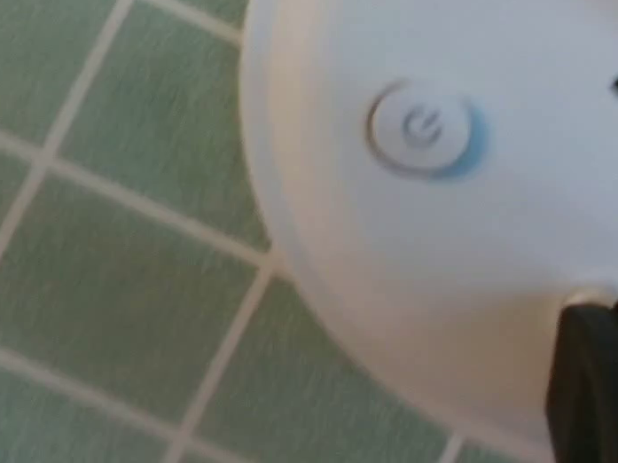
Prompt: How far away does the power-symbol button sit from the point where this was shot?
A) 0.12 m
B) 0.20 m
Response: A)

